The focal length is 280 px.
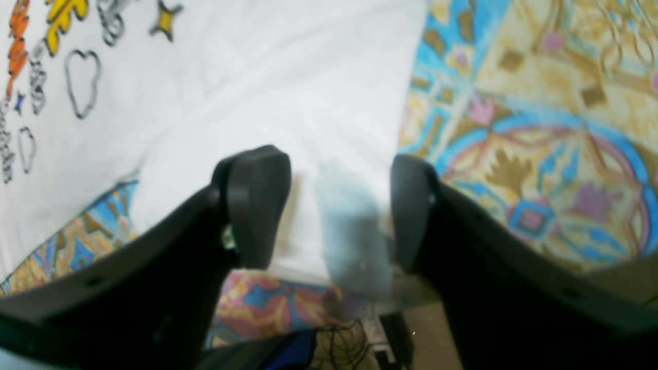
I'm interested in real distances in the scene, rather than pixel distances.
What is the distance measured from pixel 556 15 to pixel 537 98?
3.4cm

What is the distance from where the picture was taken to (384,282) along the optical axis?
0.142 m

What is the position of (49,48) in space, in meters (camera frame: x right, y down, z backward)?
(-0.244, -0.120, -0.241)

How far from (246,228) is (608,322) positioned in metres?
0.080

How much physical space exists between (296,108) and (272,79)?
23 mm

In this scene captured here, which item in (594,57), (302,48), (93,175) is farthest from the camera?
(93,175)

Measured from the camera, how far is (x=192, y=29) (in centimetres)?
18.1

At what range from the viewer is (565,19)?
113 millimetres

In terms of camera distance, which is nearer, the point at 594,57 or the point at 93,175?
the point at 594,57

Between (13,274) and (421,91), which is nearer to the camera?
(421,91)

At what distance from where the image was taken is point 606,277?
0.362 feet

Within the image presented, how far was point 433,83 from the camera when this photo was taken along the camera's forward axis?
0.432ft

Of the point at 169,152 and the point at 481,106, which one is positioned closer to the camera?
the point at 481,106

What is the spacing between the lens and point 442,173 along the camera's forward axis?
131 mm

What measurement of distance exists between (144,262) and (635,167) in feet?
0.544

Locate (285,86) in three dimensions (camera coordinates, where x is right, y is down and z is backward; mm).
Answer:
(-25, -56, -158)

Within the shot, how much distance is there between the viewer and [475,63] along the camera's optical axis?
0.411 ft

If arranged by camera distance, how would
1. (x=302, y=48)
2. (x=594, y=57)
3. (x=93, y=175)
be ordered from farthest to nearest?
(x=93, y=175)
(x=302, y=48)
(x=594, y=57)

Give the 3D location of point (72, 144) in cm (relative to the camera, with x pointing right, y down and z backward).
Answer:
(-21.3, -3.4, -23.1)

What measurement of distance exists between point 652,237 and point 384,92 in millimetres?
121

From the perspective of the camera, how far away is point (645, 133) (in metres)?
0.105

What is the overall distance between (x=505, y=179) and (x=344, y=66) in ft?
0.309

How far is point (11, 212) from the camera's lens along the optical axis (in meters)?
0.271
